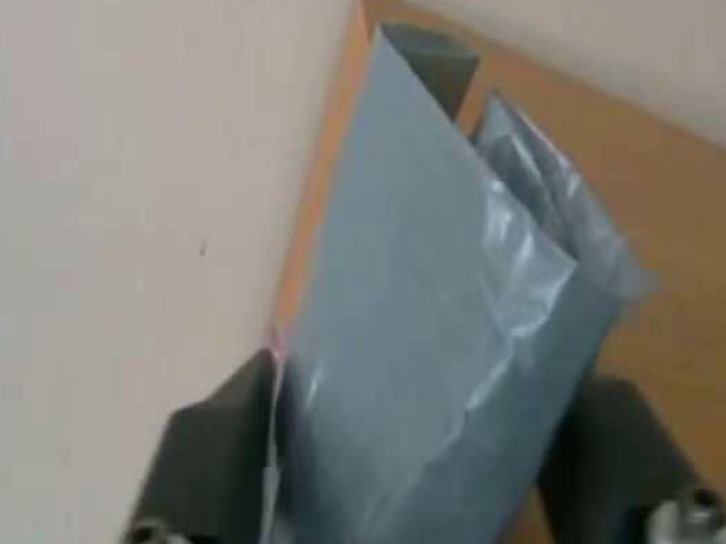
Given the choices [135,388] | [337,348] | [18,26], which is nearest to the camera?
[337,348]

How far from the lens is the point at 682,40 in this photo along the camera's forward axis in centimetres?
38.5

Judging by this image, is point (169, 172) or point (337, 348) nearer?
point (337, 348)

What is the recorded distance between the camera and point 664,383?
0.19m

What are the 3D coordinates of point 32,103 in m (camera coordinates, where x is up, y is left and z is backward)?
(0.068, 0.179, -0.358)

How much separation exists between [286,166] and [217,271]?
2.73 inches

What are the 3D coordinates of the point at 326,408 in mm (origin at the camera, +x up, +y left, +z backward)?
(-18, 6, -114)

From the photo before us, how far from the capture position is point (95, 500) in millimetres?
489

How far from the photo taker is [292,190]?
39.7cm

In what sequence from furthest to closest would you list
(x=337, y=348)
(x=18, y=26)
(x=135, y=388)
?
(x=135, y=388) > (x=18, y=26) > (x=337, y=348)

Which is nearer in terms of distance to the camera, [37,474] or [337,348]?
[337,348]

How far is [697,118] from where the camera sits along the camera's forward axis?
1.328 ft

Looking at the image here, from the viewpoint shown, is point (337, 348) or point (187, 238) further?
point (187, 238)

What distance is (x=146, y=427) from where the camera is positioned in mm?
463

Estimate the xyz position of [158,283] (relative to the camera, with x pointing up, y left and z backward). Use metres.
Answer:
(-0.005, 0.128, -0.415)

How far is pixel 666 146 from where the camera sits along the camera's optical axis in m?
0.36

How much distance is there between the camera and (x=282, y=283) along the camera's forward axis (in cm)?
40.9

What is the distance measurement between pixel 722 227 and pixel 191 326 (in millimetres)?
302

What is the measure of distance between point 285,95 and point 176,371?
164 millimetres

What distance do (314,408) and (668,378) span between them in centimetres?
12.5

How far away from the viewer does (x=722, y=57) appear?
0.39 meters

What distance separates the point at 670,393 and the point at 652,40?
24.3 cm

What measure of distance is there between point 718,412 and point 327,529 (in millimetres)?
132
